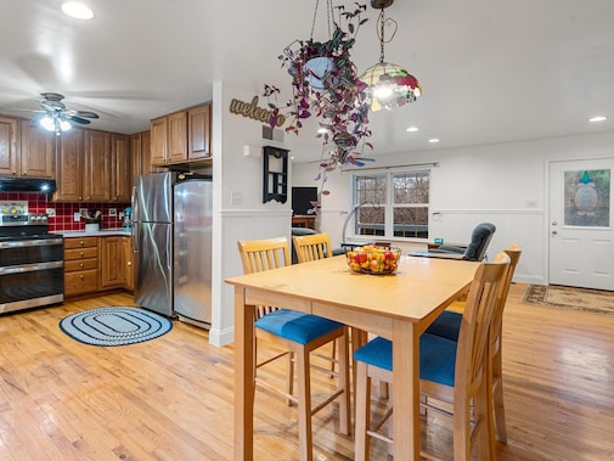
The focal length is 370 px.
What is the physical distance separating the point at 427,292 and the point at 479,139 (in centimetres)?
485

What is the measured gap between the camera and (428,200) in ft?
22.0

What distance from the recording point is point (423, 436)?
6.74 feet

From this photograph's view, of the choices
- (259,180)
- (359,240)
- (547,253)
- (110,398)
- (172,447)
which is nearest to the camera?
(172,447)

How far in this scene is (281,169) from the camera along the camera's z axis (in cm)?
363

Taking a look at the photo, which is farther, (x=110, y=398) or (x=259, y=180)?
(x=259, y=180)

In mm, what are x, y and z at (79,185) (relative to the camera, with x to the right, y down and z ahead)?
(-2933, -581, 4473)

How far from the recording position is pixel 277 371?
2689mm

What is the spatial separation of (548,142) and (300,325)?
5.48 metres

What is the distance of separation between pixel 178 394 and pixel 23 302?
2.71m

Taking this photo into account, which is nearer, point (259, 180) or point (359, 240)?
point (259, 180)

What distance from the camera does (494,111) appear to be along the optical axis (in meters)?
4.12

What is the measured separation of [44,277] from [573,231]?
696cm

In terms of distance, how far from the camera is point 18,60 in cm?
248

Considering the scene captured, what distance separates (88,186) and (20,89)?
1621 mm

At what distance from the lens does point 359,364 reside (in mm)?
1512

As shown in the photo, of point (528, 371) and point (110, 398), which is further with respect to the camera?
point (528, 371)

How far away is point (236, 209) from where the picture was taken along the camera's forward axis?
3.22 m

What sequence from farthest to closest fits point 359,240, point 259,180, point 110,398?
point 359,240, point 259,180, point 110,398

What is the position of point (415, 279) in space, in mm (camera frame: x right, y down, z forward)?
(527, 235, 1883)

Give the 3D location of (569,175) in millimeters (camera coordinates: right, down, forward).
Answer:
(3747, -806, 5551)

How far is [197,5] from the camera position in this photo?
1875 mm

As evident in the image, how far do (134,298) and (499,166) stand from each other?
5.67 meters
